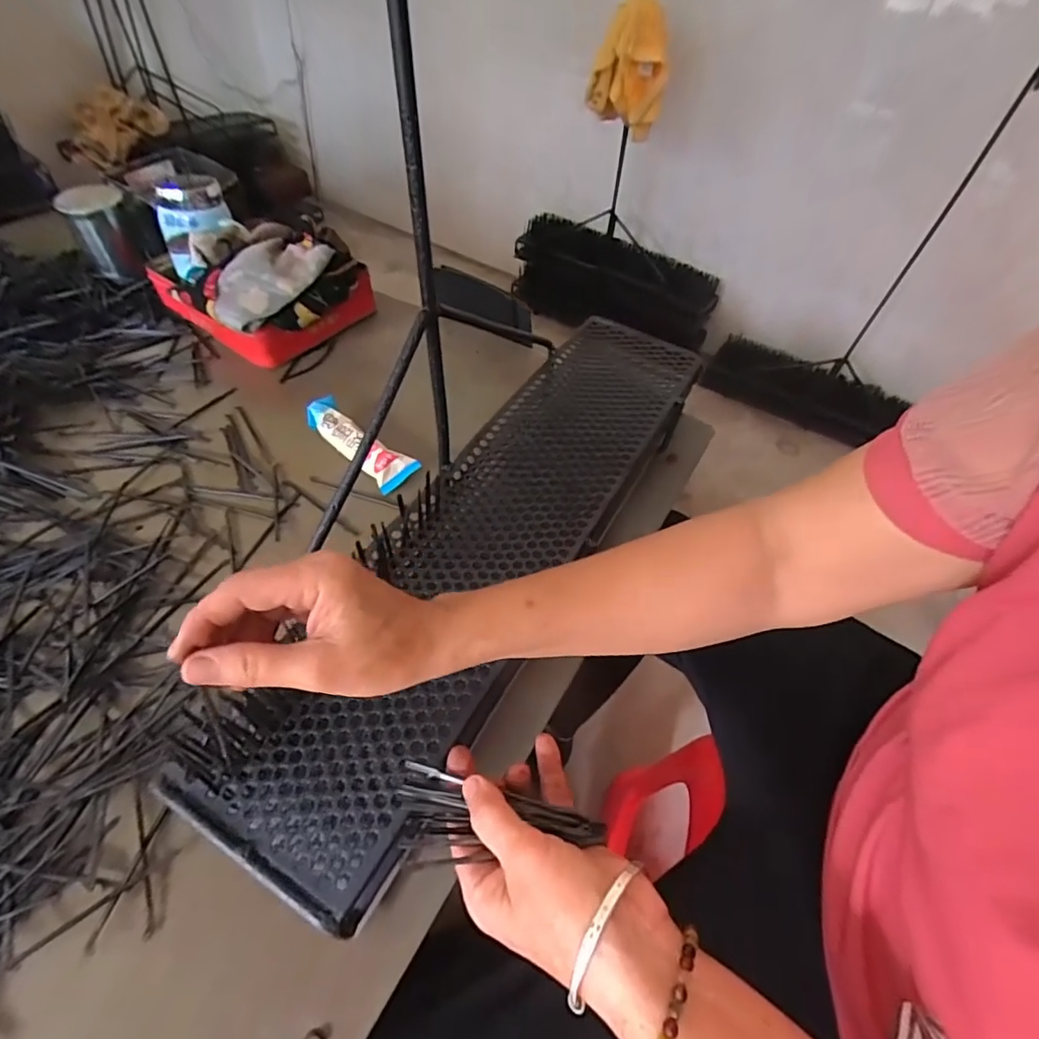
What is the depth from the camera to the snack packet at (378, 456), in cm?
58.6
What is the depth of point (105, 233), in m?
0.718
